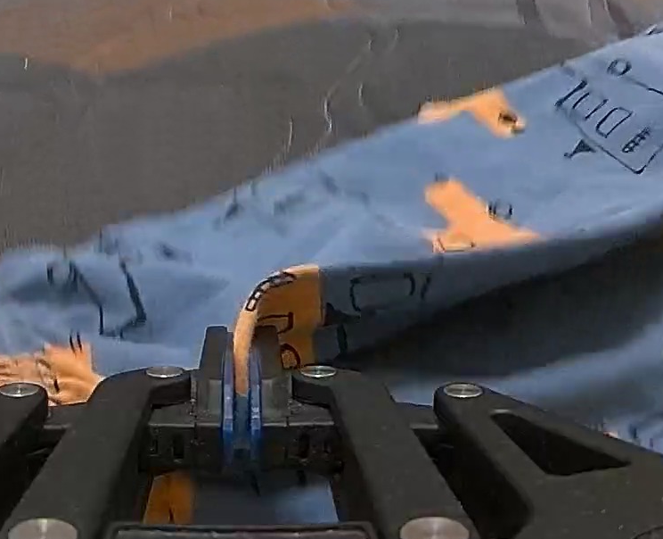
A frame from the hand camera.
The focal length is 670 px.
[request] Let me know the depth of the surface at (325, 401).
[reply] about 11.1 cm
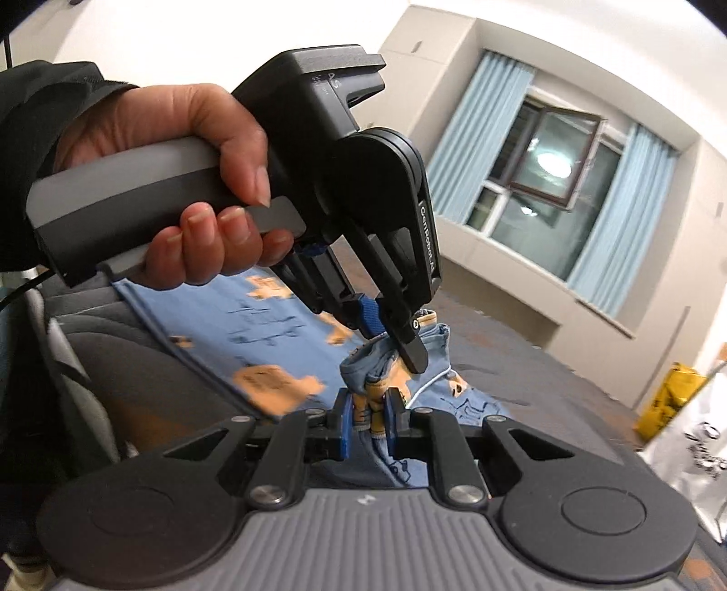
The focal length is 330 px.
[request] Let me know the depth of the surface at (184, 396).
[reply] about 16.5 cm
